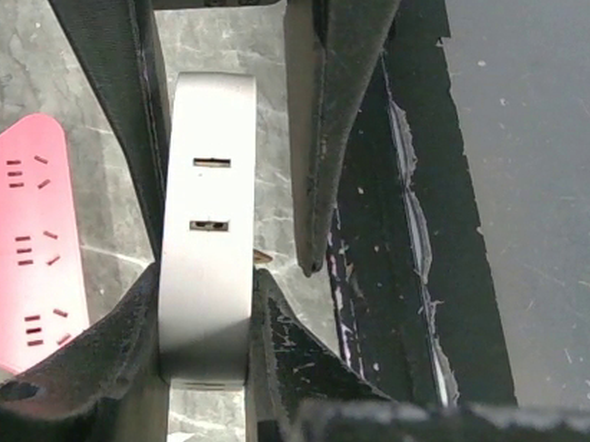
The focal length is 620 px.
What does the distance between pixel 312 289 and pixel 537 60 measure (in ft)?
0.862

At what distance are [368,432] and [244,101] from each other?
96 mm

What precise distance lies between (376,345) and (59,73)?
10.78 inches

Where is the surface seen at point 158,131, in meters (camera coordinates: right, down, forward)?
(-0.031, -0.020, 0.136)

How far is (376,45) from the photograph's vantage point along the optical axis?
13.0cm

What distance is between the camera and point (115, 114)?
0.418ft

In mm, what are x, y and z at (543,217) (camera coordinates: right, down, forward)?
(181, -3, 473)

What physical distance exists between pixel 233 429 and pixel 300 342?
0.209 ft

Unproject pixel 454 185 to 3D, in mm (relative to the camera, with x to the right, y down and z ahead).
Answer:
(113, -25, 455)

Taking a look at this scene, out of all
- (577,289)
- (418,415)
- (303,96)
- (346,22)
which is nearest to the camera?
(418,415)

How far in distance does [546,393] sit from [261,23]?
12.83 inches

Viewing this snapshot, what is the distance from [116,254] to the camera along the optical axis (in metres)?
0.379

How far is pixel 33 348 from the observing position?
1.006 ft

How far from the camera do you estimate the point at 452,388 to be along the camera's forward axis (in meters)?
0.423

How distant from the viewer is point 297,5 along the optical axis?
0.152 metres

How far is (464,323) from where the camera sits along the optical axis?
0.436 metres

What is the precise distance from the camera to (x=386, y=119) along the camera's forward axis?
451mm

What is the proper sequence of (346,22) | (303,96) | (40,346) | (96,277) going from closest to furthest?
1. (346,22)
2. (303,96)
3. (40,346)
4. (96,277)

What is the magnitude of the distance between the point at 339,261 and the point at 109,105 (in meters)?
0.308

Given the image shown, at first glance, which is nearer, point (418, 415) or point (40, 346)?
point (418, 415)

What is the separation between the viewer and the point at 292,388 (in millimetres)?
79

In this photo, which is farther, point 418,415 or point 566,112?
point 566,112
